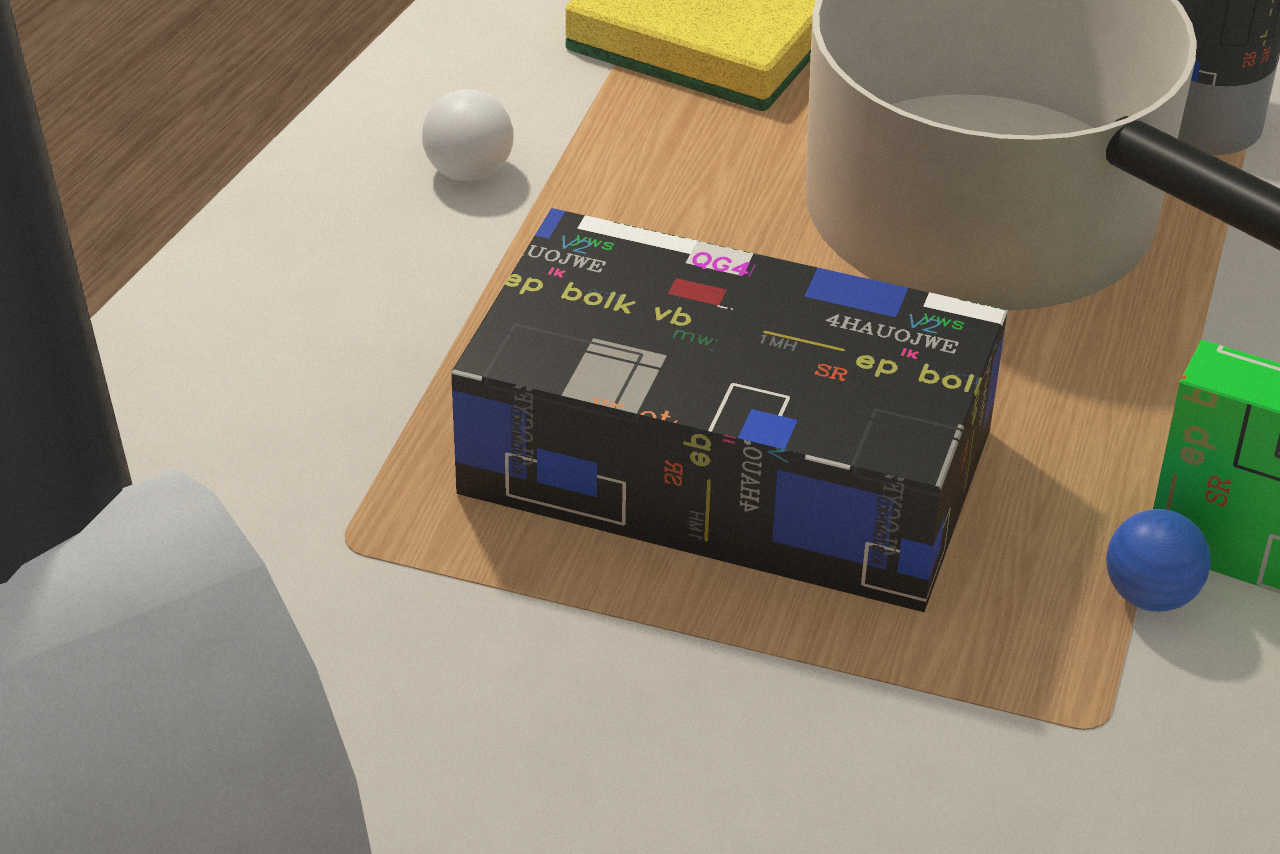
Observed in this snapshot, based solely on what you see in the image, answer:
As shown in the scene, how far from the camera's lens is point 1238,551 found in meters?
1.002

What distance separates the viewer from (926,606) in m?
0.997

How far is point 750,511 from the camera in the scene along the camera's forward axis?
99.1 centimetres

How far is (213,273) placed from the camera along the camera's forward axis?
1.146 metres

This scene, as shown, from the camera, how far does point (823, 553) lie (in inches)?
39.08

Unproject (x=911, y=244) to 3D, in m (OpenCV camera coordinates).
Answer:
(0.120, -0.080, 1.123)

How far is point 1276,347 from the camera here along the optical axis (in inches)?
44.10

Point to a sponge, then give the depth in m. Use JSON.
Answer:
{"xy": [699, 42], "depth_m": 1.242}

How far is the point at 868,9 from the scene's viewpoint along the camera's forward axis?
47.13 inches

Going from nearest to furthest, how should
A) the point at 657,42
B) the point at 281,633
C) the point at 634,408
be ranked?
the point at 281,633, the point at 634,408, the point at 657,42

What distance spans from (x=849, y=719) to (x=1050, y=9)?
0.417m

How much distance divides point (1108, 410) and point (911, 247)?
11.4cm

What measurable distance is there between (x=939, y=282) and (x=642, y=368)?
19.1 centimetres

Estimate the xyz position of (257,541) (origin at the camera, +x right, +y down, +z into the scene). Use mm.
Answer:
(-153, 46, 1020)

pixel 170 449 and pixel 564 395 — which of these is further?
pixel 170 449

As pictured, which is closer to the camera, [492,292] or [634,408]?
[634,408]

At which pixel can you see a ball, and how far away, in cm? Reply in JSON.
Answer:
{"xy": [1158, 560], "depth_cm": 97.2}

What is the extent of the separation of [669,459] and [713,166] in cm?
26.3

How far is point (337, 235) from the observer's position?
1168mm
